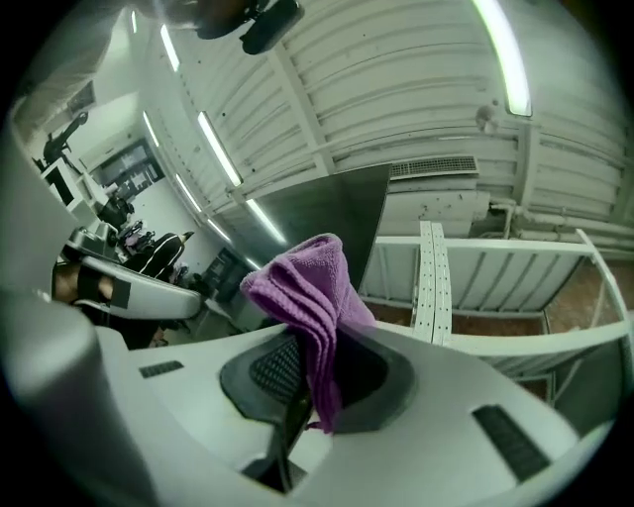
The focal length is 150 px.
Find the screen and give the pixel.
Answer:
(317,223)

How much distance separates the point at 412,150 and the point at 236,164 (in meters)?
2.591

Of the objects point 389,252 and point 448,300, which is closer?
point 448,300

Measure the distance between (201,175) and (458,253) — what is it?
182.39 inches

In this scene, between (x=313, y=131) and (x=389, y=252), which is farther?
(x=313, y=131)

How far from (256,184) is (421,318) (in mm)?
2736

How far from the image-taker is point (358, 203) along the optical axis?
0.229m

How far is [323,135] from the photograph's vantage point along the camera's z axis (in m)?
1.302

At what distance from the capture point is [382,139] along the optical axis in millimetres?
1133

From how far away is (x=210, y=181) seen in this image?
285.4 centimetres

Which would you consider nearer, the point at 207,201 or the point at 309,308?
the point at 309,308

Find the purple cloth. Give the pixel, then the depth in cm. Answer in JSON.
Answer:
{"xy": [308, 308], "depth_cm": 8.5}

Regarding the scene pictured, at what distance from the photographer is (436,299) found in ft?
1.253

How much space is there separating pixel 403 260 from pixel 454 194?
2.669 ft

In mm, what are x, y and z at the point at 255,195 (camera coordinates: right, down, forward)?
(-1222, -1019, 2509)

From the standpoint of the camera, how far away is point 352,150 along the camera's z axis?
1322 millimetres

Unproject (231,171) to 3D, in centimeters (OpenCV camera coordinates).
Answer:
(-125.2, -109.9, 173.9)

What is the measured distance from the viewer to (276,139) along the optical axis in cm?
157.2

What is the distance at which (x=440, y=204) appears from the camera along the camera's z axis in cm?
100.0
